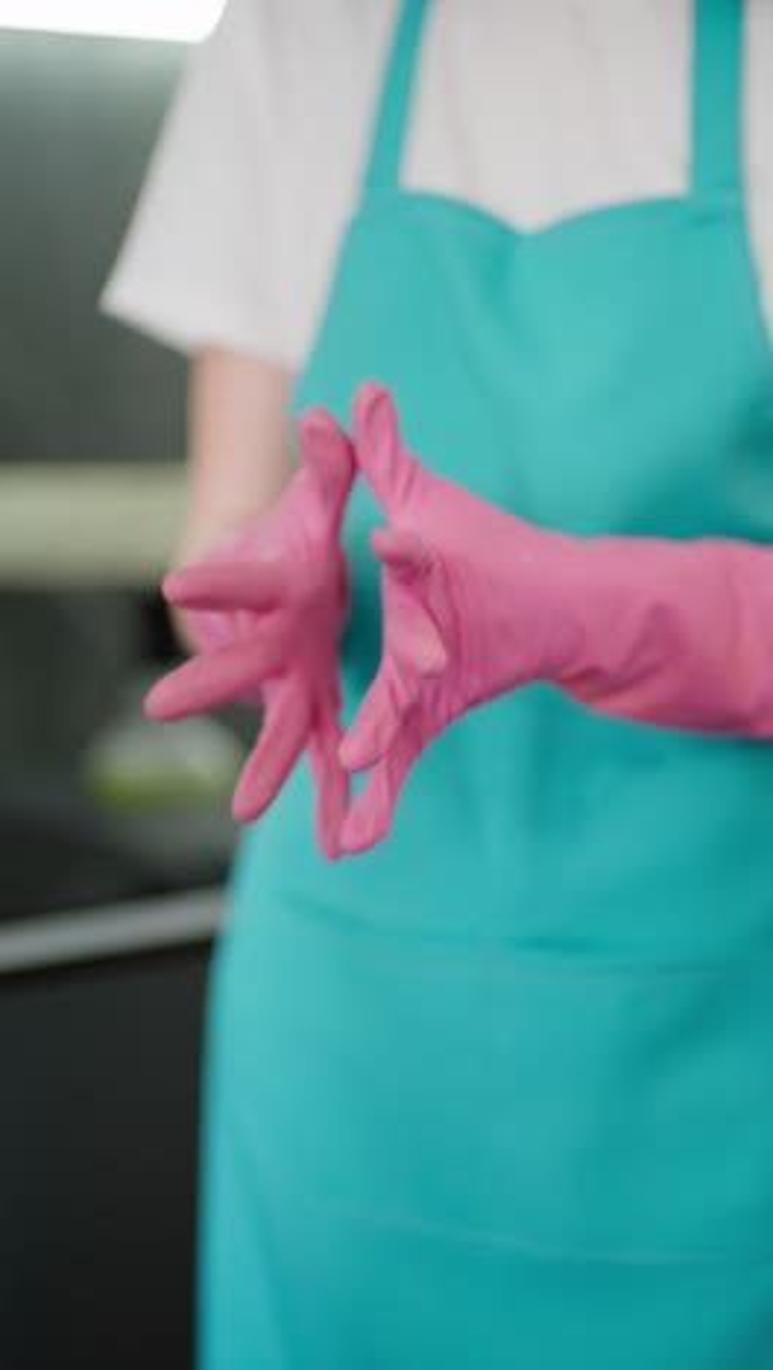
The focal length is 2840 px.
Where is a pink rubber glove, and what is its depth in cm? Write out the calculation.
Pixel: (276, 633)
Edges: (259, 815), (305, 417)
Apparent span = √((305 − 259)² + (815 − 417)²) = 401 px
Physical span ≈ 17.0 cm
Distance = focal length × physical span ÷ apparent span = 2840 × 17.0 ÷ 401 = 120.4 cm
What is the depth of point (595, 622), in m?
1.21
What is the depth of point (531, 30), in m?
1.39
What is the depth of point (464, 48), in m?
1.40
